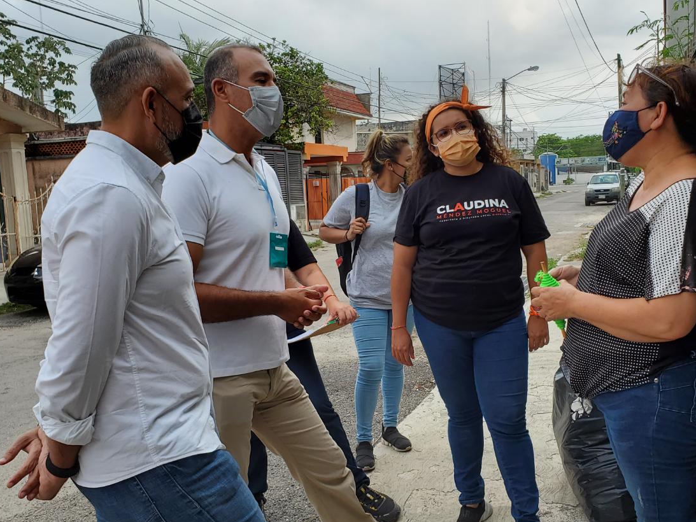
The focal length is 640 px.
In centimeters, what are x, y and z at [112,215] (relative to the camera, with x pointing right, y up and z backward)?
(-53, 10, -146)

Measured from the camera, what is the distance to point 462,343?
2.84m

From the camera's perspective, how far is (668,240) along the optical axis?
1725 millimetres

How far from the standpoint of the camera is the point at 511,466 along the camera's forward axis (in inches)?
109

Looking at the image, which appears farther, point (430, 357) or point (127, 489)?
point (430, 357)

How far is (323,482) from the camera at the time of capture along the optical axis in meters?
2.57

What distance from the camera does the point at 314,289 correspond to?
2.52 m

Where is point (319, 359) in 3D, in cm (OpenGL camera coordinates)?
(-29, -99, -643)

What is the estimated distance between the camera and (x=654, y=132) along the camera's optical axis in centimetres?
187

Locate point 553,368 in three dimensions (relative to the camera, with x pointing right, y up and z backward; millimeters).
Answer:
(1686, -884, -5165)

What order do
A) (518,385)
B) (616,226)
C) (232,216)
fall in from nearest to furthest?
(616,226) < (232,216) < (518,385)

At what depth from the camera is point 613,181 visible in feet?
104

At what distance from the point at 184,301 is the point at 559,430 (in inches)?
85.2

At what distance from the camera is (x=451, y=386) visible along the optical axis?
114 inches

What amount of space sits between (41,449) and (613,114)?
1.92 meters

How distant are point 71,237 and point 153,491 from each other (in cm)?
64

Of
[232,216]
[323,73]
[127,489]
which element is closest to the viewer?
[127,489]

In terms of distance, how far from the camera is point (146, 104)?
66.8 inches

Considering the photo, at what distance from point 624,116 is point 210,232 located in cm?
143

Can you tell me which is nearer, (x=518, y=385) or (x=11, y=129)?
(x=518, y=385)

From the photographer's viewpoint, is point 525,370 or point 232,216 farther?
point 525,370

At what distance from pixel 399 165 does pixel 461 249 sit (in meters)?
1.27

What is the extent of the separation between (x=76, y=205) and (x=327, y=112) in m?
25.5
